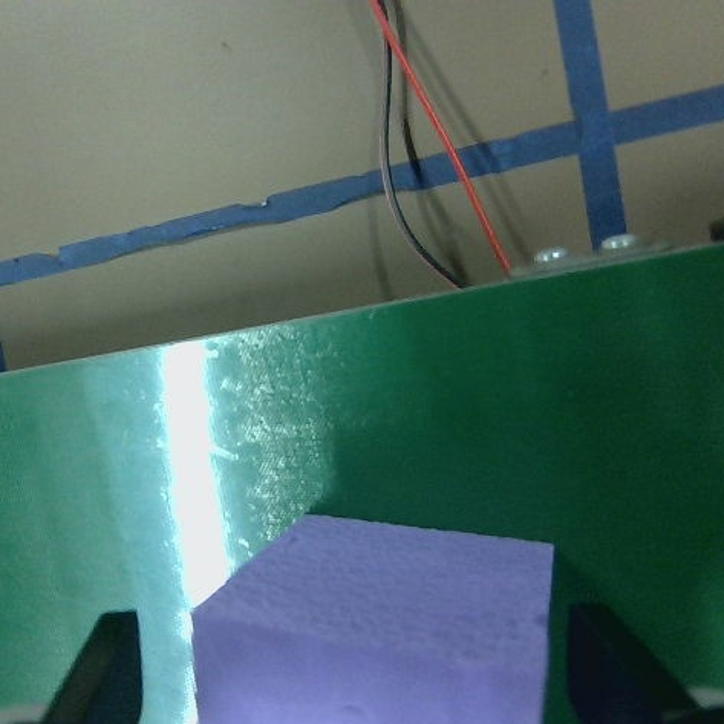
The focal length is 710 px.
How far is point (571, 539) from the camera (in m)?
0.16
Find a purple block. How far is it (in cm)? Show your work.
Location: (369, 628)
Edge pixels: (193, 625), (548, 625)
Apparent size = 548 - 193 = 355 px
Physical size: about 6.5 cm
Distance = focal length * physical size / apparent size = 710 * 6.5 / 355 = 13.0 cm
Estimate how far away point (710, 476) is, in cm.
15.0
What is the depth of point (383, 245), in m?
0.23
